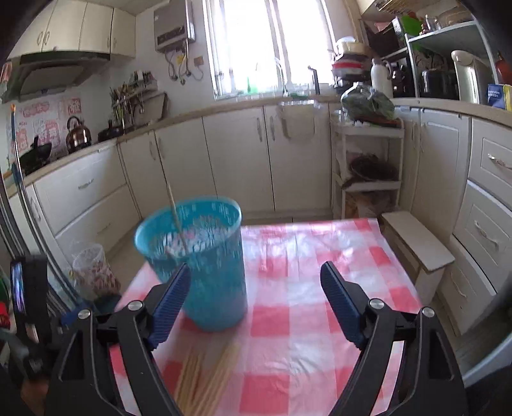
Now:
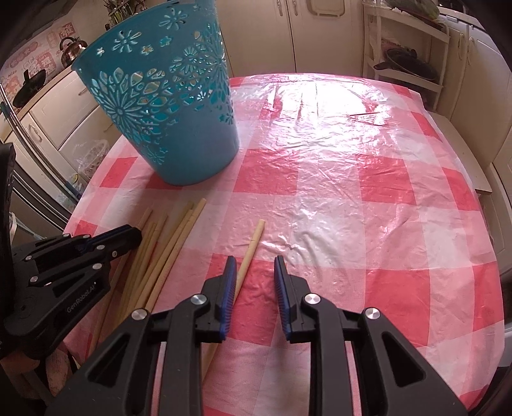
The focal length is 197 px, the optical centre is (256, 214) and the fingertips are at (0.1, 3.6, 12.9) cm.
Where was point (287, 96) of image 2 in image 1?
[276, 254]
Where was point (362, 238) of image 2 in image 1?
[331, 353]
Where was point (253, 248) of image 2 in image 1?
[268, 369]
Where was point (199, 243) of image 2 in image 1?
[234, 369]
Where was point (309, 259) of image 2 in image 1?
[302, 370]
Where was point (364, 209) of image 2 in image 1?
[331, 337]
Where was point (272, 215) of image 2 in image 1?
[277, 349]
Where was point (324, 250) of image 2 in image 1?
[310, 364]
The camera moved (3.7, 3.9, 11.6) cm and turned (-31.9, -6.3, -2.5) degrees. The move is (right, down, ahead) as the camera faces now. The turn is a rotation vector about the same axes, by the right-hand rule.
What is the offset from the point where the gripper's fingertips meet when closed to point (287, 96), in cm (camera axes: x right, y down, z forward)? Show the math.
Match in image 1: (276, 254)
Lens distortion: too large to triangulate
Depth ≈ 24.5 cm
Right of the camera ≈ 4.6 cm
Down from the camera ≈ -17.0 cm
From the fingertips = (right, down, depth) - fingertips = (4.6, -17.0, 24.5) - (0.1, 3.6, 12.9) = (4.5, -20.6, 11.6) cm
Between the fingers? no
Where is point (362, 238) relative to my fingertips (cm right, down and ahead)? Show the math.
Match in image 1: (331, 353)
Lens distortion: too large to triangulate
Depth ≈ 12.7 cm
Right of the camera ≈ 7.7 cm
Down from the camera ≈ 1.7 cm
From the fingertips = (right, down, depth) - fingertips = (7.7, 1.7, 12.7) - (0.1, 3.6, 12.9) = (7.6, -1.9, -0.2) cm
Between the fingers? no
